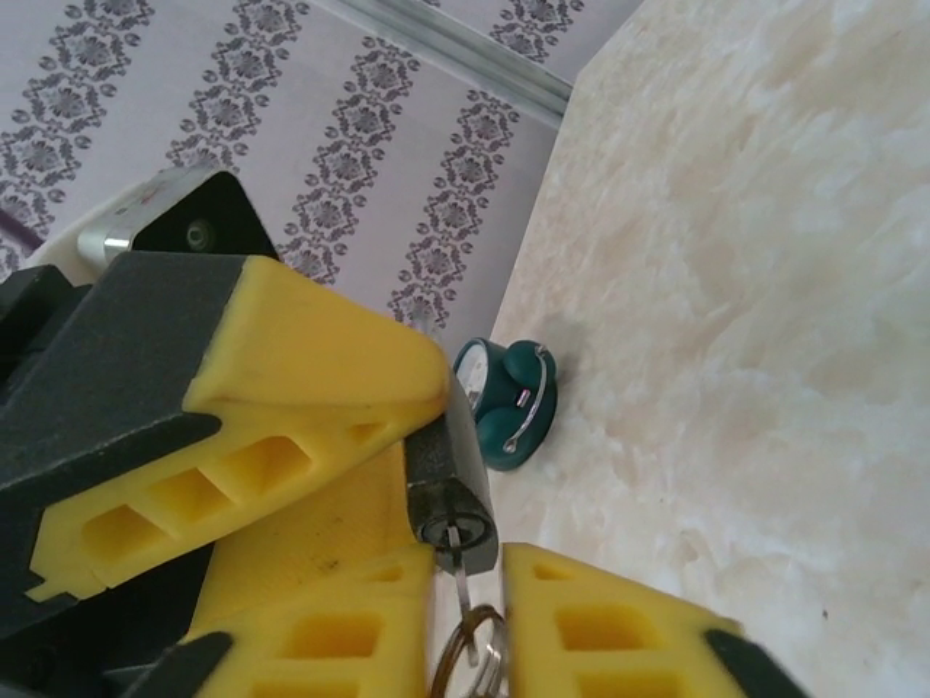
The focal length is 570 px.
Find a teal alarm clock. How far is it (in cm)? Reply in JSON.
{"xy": [509, 384], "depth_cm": 37.1}
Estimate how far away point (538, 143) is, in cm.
70.7
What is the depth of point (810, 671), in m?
0.16
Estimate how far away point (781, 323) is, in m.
0.22
